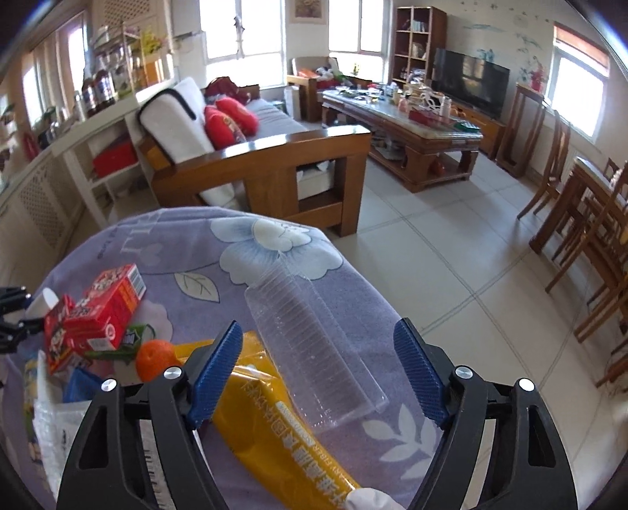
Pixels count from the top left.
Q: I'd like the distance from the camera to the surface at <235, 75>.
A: about 90.9in
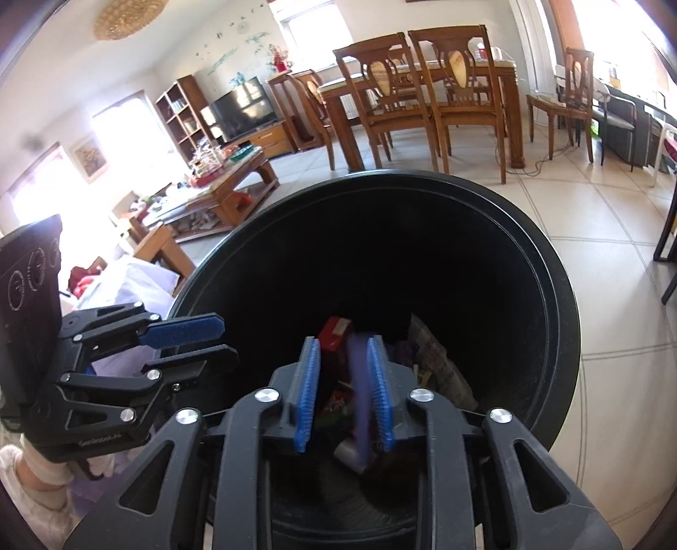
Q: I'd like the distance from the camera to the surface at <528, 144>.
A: about 60.0in
